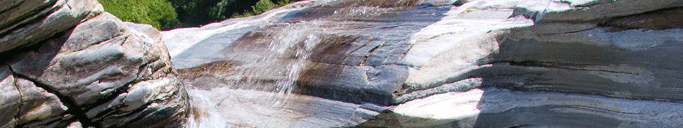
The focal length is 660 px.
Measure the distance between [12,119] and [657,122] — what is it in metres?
6.76

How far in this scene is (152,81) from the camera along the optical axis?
795 cm

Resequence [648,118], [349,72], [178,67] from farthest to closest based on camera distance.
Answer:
[178,67] → [349,72] → [648,118]

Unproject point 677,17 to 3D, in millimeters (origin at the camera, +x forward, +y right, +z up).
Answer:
(6928, 3367, 471)

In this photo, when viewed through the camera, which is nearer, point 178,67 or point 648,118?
point 648,118

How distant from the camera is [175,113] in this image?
831 cm

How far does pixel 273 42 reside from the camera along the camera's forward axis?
10.6 m

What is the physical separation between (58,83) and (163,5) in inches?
2061

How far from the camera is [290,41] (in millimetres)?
10345

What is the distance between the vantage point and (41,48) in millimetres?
7230

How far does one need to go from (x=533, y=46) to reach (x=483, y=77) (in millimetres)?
668

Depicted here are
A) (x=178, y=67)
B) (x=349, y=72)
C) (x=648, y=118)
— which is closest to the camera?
(x=648, y=118)

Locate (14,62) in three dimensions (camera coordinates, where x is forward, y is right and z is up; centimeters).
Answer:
(714, -364, 2)

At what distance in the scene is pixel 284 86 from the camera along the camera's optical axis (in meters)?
8.82

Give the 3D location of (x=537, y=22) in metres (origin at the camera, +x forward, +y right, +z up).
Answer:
(7.66, 2.19, 0.48)

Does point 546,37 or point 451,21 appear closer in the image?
point 546,37

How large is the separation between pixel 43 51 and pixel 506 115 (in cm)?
524

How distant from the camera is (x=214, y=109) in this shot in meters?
8.78

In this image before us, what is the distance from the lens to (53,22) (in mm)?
6946

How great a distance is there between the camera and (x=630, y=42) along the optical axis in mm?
7072

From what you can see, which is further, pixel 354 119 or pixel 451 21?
pixel 451 21

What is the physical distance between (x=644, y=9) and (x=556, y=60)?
1.08 meters

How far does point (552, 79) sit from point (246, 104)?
3786mm
